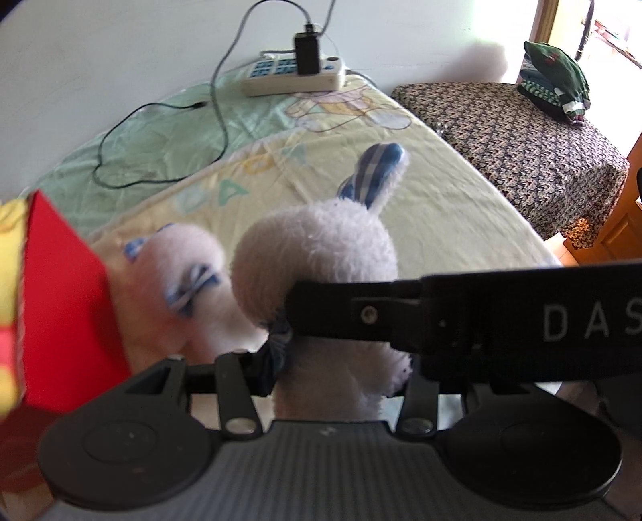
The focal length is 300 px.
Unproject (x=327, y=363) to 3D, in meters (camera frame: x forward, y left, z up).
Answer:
(0.103, 0.002, -0.035)

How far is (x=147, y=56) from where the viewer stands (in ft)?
1.211

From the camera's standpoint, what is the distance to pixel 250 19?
414mm

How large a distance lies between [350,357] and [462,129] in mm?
647

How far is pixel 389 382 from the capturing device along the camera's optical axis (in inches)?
4.00

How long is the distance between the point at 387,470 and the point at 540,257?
0.294 m

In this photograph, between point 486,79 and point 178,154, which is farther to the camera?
point 486,79

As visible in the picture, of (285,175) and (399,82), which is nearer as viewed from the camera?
(285,175)

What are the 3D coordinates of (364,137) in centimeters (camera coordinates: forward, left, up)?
(34.8, -4.2, 16.0)

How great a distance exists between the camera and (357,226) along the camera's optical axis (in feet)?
0.341

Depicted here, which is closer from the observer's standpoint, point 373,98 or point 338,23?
point 373,98

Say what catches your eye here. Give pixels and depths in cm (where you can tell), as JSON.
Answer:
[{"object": "black cable", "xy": [199, 105]}, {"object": "black charger", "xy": [307, 54], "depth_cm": 35.7}, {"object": "white power strip", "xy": [293, 78], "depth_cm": 39.5}]

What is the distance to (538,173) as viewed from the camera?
0.506 metres

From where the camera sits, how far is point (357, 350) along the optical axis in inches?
3.99

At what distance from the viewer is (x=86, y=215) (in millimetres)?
305

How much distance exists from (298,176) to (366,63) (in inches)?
20.51

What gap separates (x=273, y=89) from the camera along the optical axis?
0.411 metres

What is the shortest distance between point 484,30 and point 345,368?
1065 millimetres
